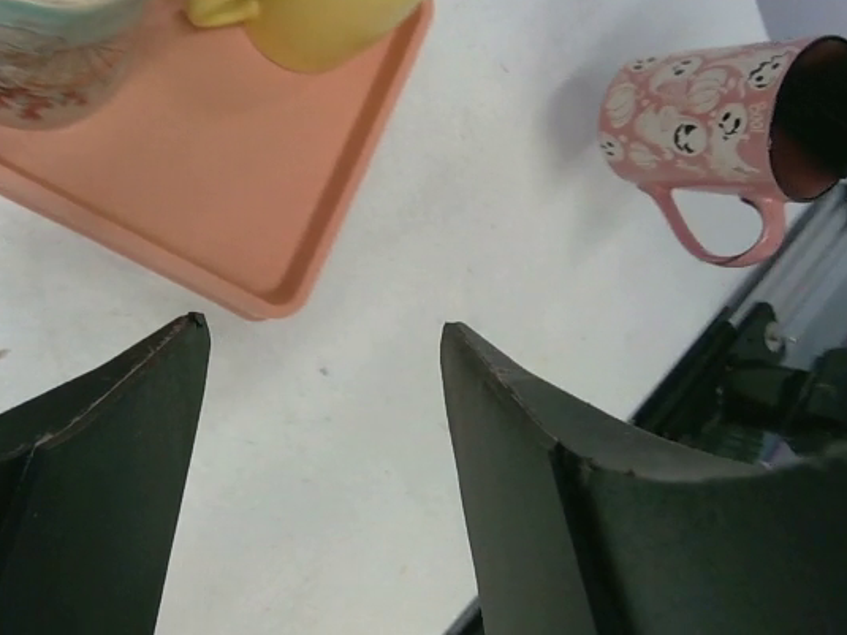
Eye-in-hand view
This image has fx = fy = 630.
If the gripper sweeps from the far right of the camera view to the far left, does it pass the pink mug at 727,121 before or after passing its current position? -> Before.
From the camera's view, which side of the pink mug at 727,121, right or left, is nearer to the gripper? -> Left.
